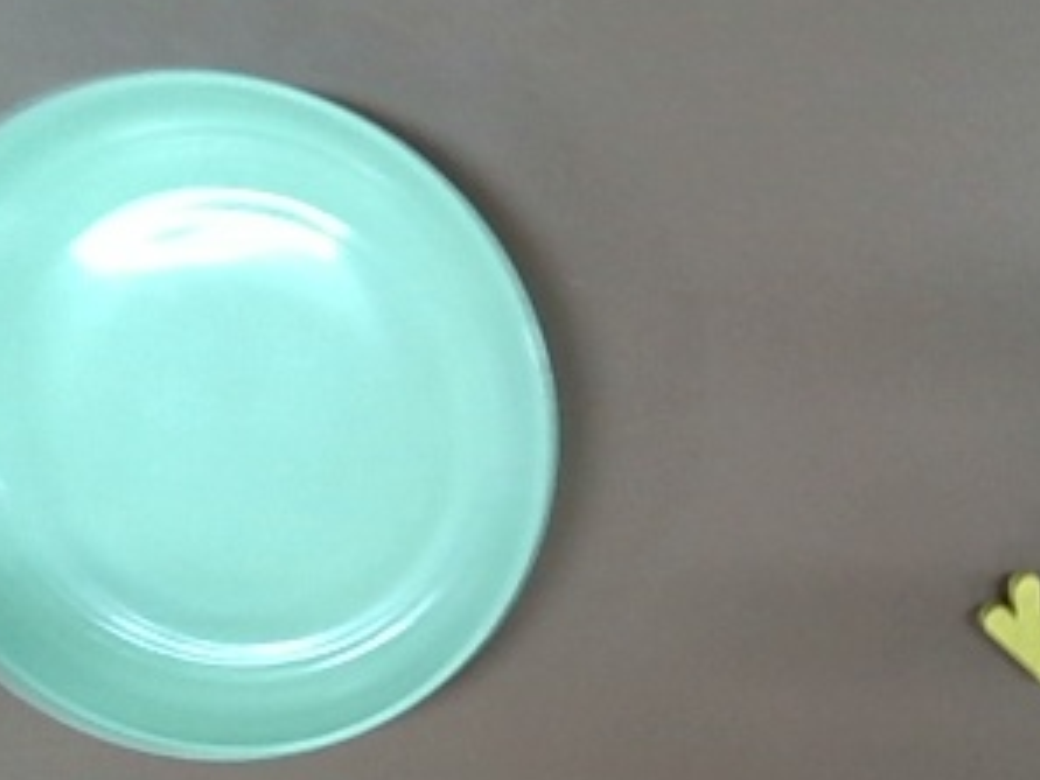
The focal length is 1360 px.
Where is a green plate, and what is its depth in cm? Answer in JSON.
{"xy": [204, 424], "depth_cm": 40.7}
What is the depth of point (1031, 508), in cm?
41.7
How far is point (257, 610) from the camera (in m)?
0.42
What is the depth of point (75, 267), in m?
0.40
